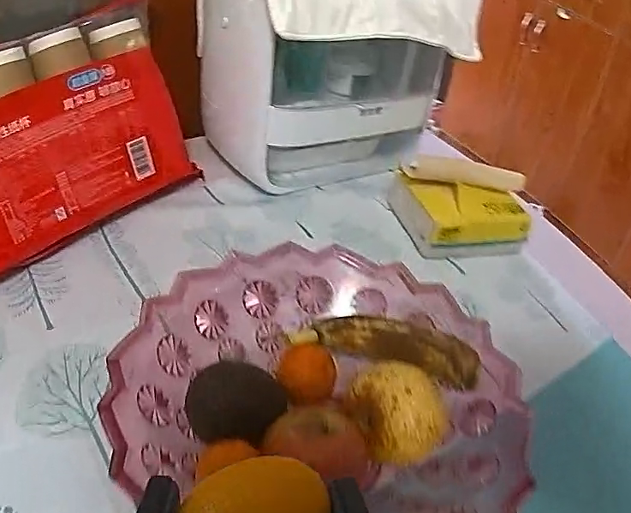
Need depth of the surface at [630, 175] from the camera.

66.3in.

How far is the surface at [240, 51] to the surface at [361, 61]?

5.2in.

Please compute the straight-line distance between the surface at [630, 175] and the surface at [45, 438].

77.9in.

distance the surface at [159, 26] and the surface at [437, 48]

12.9in.

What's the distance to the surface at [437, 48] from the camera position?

23.0in.

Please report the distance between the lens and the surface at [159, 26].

22.8in.

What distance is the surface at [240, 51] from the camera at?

19.5in.

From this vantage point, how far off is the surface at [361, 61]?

21.5in.

